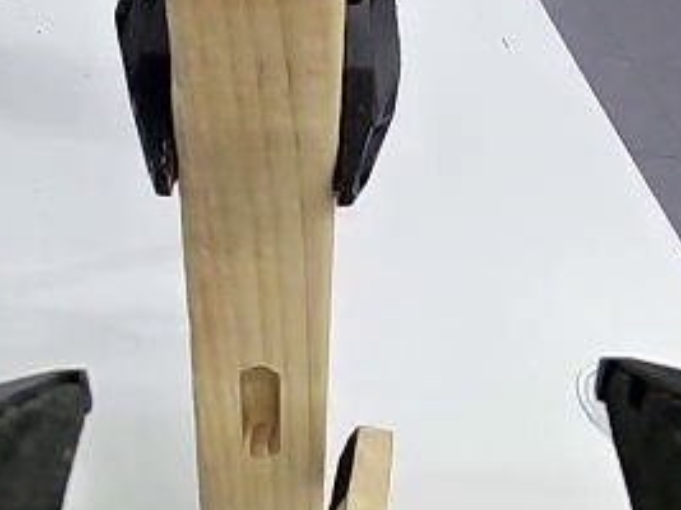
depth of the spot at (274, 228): 167 millimetres
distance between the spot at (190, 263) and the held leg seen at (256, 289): 16 millimetres
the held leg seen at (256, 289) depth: 172 millimetres
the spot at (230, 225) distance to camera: 167 millimetres
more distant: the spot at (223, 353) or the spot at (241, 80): the spot at (223, 353)
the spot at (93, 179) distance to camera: 429 millimetres
